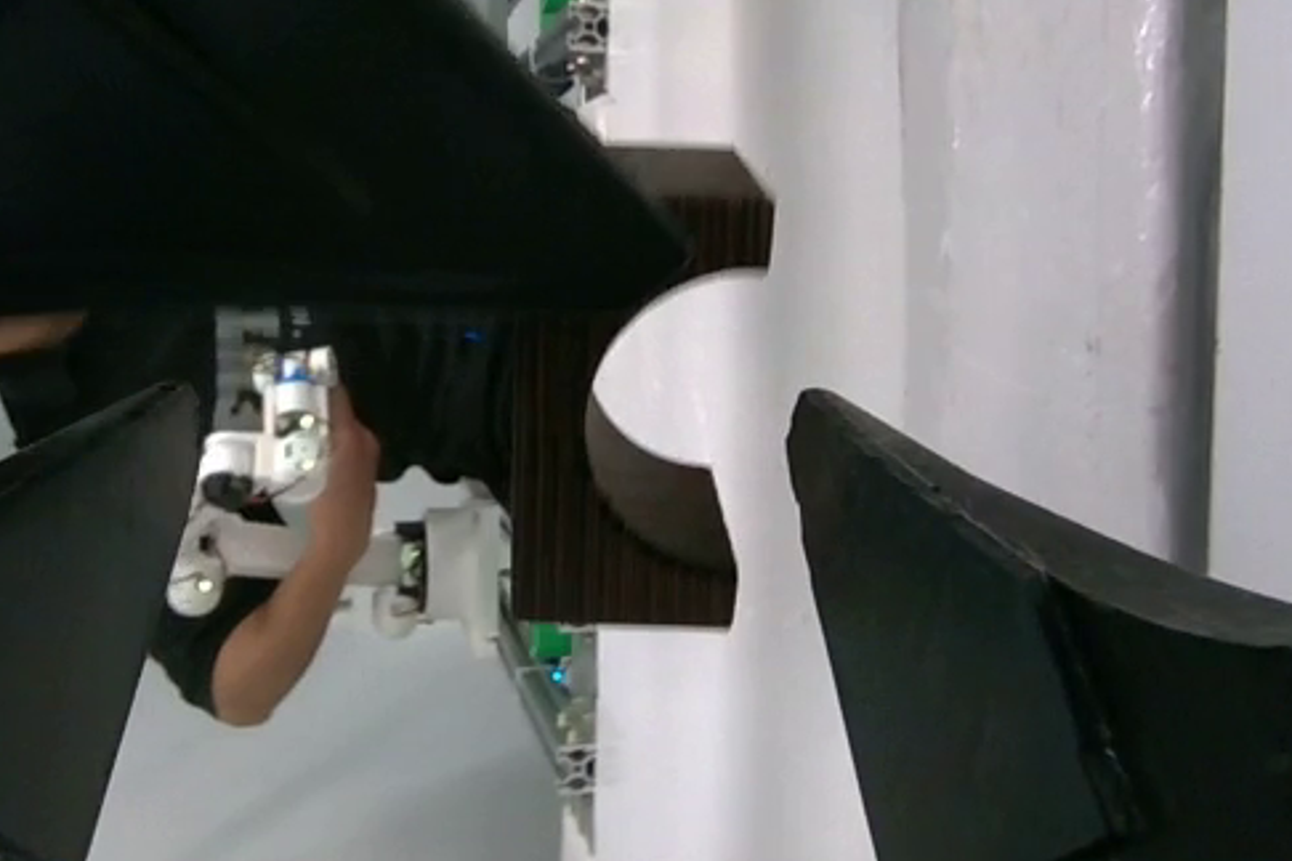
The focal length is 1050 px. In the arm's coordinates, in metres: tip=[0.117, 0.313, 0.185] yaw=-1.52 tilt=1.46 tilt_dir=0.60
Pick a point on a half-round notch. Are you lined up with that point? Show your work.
Half-round notch: at (588, 554)
Going straight down, the gripper lands: right of the picture
Error right in the picture ≈ 0.015 m, after correcting for the viewing angle (in raw pixels, the point is left of the landing spot)
Error up in the picture ≈ -0.019 m
Picture right, in the arm's axes = (cos(yaw), sin(yaw)) = (cos(-1.52), sin(-1.52)) = (0.051, -0.999)
Picture up, in the arm's axes = (-sin(yaw), cos(yaw)) = (0.999, 0.051)
Move = error right × picture right + error up × picture up = 0.015 × (0.051, -0.999) + (-0.019) × (0.999, 0.051) = (-0.018, -0.016) m
New position = tip + move = (0.117, 0.313) + (-0.018, -0.016) = (0.099, 0.297) m
Length of the move = √((-0.018)² + (-0.016)²) = 0.024 m
Lined up (within 0.02 m)? 0.024 ≥ 0.02, so no
